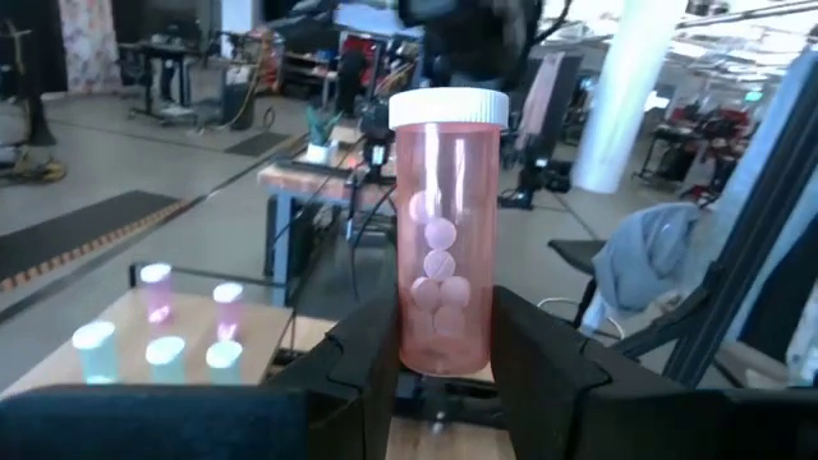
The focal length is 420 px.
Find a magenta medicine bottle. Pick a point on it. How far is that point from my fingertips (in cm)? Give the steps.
Where the fingertips would meet: at (450, 305), depth ~ 11.0 cm
Magenta medicine bottle: at (447, 120), depth ~ 9.0 cm
Forward = object depth - fingertip depth = 9.0 - 11.0 = -2.0 cm
Right of the fingertips ~ -0.2 cm
Down from the fingertips ~ -4.3 cm
Straight-line distance = sqrt(forward**2 + right**2 + down**2) = sqrt((-2.0)**2 + (-0.2)**2 + (-4.3)**2) = 4.7 cm
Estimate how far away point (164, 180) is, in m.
3.618
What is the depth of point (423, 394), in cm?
58.3
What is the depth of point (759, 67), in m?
4.589
